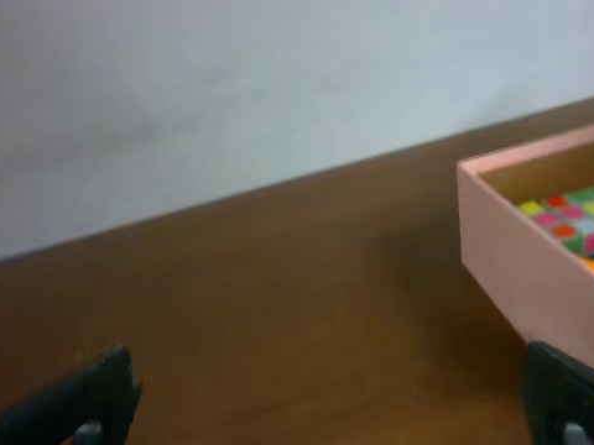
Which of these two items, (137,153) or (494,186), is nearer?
(494,186)

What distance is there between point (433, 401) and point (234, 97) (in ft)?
1.490

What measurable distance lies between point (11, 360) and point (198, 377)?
22.3 centimetres

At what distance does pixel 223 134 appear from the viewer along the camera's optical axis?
0.584m

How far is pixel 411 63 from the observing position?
557 millimetres

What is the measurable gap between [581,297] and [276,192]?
1.457 ft

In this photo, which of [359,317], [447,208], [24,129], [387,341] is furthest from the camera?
[24,129]

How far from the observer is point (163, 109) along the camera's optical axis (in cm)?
56.1

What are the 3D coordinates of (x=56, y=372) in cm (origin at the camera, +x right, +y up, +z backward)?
(-22.2, -13.9, -38.9)

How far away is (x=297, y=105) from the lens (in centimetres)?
57.3

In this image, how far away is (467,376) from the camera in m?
0.268

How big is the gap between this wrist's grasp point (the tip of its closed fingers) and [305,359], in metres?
0.239

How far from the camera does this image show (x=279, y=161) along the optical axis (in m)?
0.610

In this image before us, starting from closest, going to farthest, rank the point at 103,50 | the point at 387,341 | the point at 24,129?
the point at 387,341 → the point at 103,50 → the point at 24,129

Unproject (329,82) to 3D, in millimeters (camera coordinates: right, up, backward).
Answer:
(47, 197, -561)

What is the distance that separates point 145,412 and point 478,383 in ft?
0.822

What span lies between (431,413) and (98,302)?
38.2 cm

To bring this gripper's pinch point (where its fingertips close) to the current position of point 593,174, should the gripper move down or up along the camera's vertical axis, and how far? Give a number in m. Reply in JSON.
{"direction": "up", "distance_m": 0.075}

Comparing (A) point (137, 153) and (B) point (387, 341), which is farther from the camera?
(A) point (137, 153)

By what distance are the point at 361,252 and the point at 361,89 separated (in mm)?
269

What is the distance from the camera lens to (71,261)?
1.901 ft

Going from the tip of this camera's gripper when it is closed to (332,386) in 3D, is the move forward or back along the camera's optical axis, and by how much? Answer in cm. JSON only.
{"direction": "forward", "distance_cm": 19.8}

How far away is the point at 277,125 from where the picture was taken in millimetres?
584

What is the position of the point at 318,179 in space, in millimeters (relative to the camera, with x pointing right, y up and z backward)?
(33, 63, -598)

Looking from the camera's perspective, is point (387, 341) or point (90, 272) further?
point (90, 272)

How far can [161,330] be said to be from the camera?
400 millimetres

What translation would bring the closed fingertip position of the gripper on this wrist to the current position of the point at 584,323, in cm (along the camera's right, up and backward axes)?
(14.7, -2.0, -10.6)
